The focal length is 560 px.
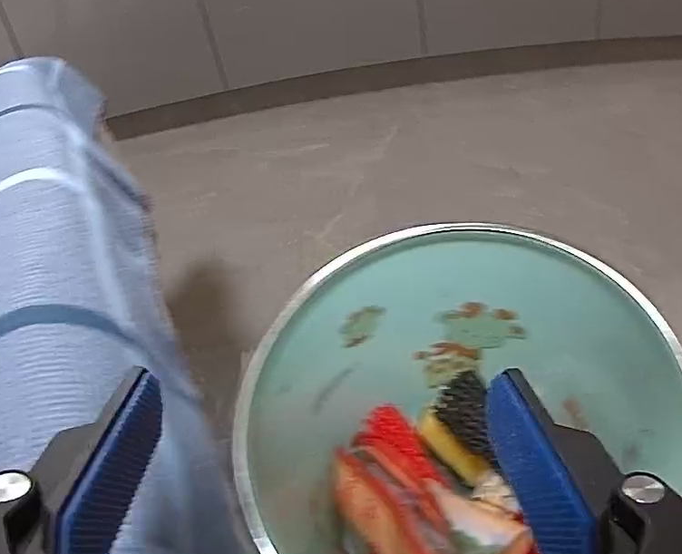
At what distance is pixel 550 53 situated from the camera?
110.3 cm

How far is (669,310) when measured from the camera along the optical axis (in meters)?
0.706

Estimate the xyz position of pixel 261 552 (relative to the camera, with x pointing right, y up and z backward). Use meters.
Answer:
(-0.032, -0.117, -0.214)

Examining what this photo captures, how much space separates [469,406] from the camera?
356mm

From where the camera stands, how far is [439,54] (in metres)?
1.098

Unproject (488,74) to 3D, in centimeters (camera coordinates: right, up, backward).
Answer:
(32.8, 44.0, -114.8)

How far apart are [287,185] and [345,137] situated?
0.165m

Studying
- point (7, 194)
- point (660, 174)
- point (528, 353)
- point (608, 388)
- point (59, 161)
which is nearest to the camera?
point (7, 194)

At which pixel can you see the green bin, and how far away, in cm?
(631, 300), 25.0 cm

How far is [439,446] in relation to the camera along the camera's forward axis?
0.359m

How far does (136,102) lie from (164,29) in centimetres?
18.9

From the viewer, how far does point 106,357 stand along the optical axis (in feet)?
0.604

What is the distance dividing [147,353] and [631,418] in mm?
251

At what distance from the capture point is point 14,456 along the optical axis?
13.9cm

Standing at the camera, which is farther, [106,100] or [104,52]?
[106,100]

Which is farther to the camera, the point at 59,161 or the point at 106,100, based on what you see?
the point at 106,100

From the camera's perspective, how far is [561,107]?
1.049m

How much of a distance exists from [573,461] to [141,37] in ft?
3.755
